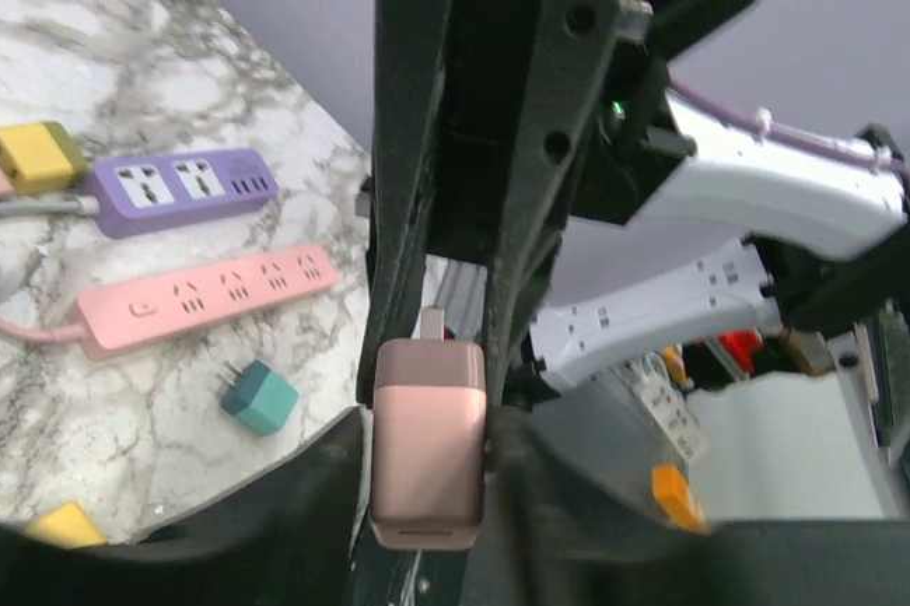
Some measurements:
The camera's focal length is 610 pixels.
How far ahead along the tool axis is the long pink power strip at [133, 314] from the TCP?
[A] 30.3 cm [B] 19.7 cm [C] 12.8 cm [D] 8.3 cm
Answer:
B
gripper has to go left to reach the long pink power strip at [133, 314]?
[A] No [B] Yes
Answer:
B
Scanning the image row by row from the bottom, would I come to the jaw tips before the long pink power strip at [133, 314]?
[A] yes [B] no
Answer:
A
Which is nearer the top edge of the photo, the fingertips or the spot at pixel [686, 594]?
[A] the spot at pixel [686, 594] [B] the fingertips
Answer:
B
